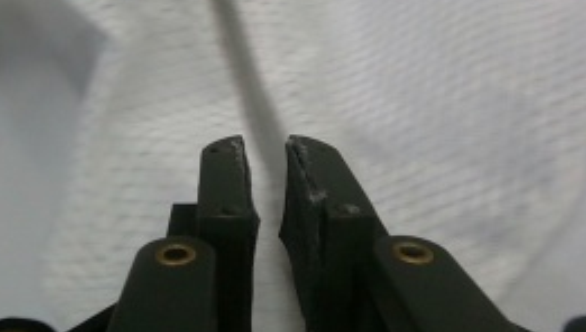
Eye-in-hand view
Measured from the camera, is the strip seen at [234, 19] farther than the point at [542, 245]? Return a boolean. True
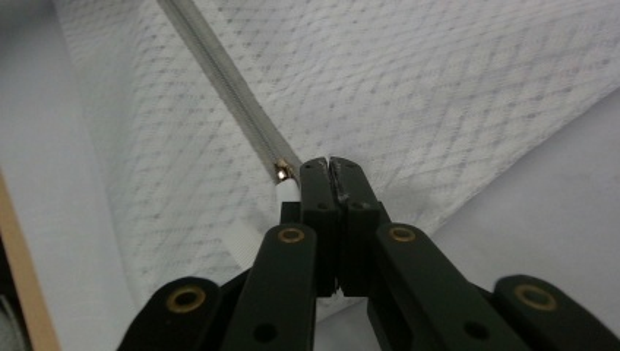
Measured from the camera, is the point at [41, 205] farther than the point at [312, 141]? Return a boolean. True
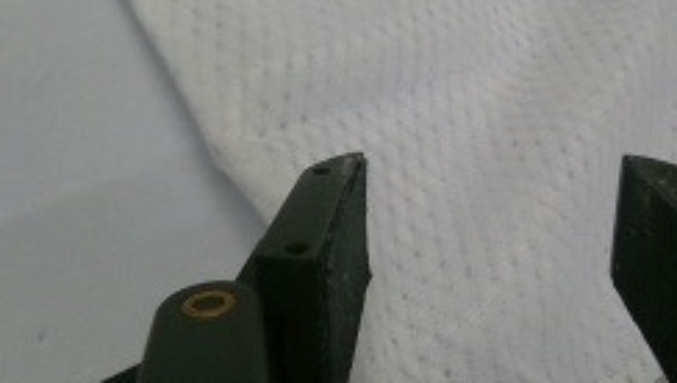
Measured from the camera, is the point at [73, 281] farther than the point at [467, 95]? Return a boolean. False
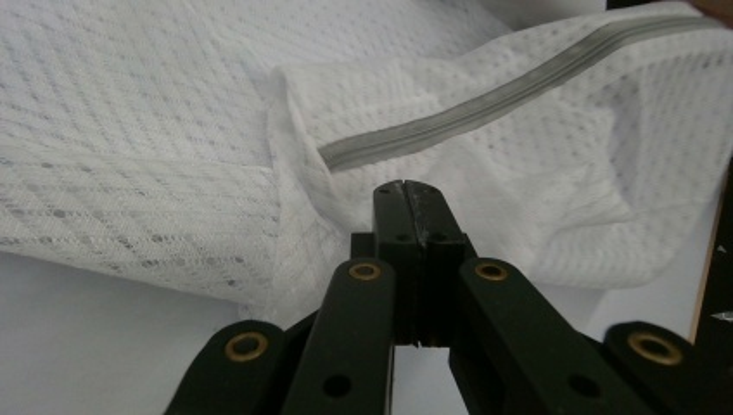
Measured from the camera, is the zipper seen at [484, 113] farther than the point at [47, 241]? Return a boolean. True
